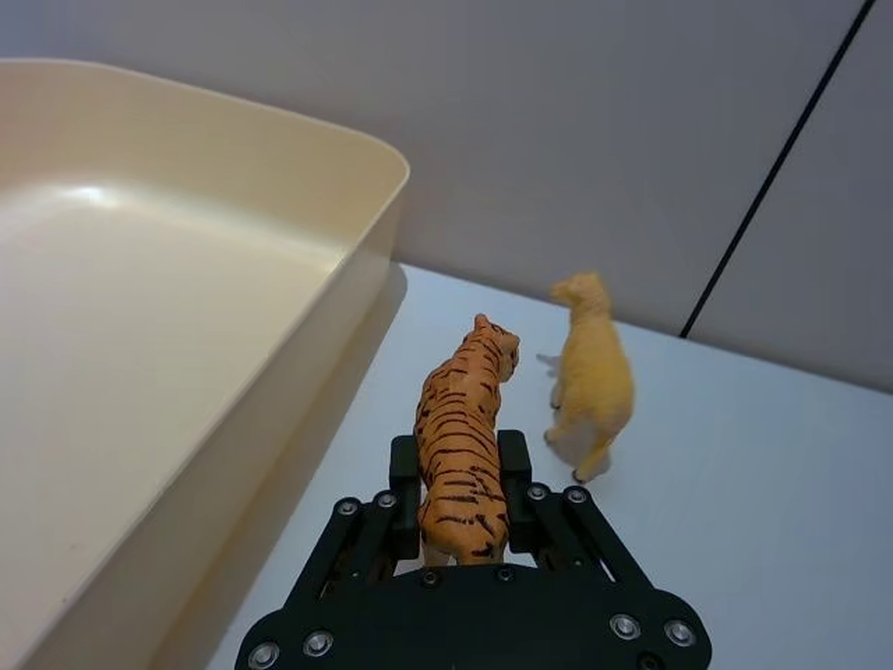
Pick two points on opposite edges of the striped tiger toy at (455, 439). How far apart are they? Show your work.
Physical size ~ 2.4 cm
Opposite edges: (414, 437), (495, 442)
Size in the image = sqrt((495 - 414)**2 + (442 - 437)**2) = 81 px
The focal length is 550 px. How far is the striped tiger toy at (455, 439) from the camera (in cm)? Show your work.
Distance = focal length * physical size / size in the image = 550 * 2.4 / 81 = 16.3 cm
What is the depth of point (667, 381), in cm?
33.6
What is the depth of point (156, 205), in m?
0.358
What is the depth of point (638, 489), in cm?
27.5
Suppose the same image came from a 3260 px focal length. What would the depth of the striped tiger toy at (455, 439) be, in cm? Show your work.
Distance = focal length * physical size / size in the image = 3260 * 2.4 / 81 = 96.6 cm
